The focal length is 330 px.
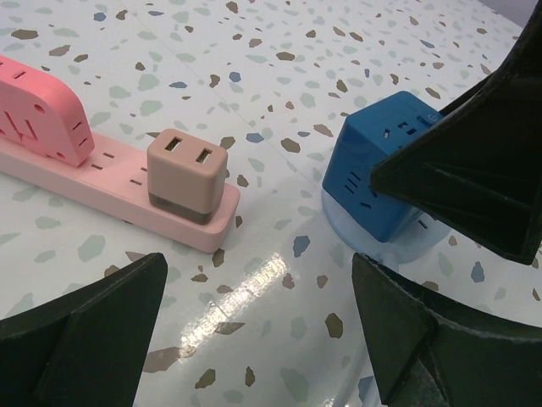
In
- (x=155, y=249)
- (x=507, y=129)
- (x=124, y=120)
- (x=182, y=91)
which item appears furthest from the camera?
(x=182, y=91)

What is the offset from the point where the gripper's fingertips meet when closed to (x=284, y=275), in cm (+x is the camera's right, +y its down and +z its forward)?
(1.4, 2.4, 8.3)

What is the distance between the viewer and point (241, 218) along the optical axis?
0.248 meters

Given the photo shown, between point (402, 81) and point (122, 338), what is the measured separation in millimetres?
386

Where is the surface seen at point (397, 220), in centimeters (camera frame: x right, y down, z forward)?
(7.1, 0.8, 19.2)

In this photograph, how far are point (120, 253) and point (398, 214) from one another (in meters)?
0.177

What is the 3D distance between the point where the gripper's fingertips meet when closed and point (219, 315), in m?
0.081

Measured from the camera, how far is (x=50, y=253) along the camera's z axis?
0.686 feet

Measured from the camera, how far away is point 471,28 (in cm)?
48.5

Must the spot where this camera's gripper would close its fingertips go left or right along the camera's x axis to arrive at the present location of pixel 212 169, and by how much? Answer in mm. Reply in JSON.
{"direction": "left", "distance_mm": 25}

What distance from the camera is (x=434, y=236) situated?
0.242 metres

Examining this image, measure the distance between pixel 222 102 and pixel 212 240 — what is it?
15.5 centimetres

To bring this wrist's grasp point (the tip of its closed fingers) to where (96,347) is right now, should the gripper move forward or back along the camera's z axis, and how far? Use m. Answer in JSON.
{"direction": "back", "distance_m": 0.059}

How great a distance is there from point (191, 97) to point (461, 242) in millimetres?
270

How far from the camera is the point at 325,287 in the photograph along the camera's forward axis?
23.2cm

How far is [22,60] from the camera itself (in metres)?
0.289

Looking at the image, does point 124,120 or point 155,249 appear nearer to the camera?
point 155,249

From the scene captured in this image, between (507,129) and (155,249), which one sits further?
(155,249)

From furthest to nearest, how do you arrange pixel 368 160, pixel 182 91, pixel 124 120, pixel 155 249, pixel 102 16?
1. pixel 102 16
2. pixel 182 91
3. pixel 124 120
4. pixel 155 249
5. pixel 368 160

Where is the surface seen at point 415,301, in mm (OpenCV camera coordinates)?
(38, 26, 89)

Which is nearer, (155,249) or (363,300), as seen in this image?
(363,300)

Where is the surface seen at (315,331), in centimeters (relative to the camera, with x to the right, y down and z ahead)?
(2.5, 8.1, 21.5)

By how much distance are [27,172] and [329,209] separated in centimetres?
21.1

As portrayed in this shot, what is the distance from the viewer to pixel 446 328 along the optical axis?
0.070m

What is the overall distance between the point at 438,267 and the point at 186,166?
206 millimetres

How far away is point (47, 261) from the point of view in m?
0.206

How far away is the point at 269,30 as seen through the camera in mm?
383
